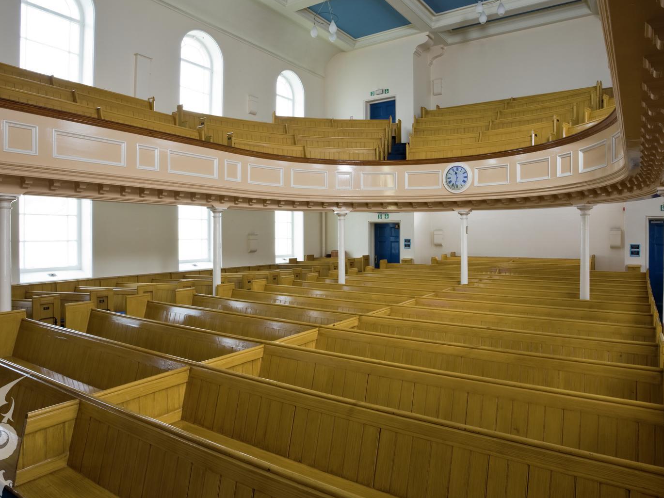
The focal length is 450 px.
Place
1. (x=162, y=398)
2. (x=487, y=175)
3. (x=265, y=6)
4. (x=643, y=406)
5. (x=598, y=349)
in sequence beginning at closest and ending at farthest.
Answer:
(x=643, y=406)
(x=162, y=398)
(x=598, y=349)
(x=487, y=175)
(x=265, y=6)

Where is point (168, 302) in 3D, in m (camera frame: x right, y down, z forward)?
(-2.68, 0.87, 7.56)

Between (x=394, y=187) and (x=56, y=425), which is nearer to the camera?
(x=56, y=425)

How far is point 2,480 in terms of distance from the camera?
2.59 metres

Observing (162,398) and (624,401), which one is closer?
(624,401)

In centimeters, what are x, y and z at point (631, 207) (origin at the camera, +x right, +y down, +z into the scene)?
(818, -113, 1171)

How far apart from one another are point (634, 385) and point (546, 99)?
1188cm

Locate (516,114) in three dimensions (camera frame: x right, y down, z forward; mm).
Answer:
(5456, -3982, 12732)

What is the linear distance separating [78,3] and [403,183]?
8.54 metres

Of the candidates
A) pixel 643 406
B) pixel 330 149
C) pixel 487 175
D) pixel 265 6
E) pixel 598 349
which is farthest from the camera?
pixel 265 6

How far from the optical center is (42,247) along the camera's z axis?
32.2ft

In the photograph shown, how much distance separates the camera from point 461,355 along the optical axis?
13.3ft

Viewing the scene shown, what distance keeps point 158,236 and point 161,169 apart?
15.7 ft

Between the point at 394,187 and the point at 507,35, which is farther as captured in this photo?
the point at 507,35

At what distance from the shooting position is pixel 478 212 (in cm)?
1438

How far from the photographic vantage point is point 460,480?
2412 mm

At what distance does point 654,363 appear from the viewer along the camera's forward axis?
12.6 feet

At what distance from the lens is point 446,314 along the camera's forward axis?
227 inches

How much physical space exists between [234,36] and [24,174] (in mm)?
9621

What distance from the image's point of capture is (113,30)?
1085cm

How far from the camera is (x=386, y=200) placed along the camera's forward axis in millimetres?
9848

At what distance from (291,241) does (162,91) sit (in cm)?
655

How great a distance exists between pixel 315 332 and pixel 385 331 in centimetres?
100
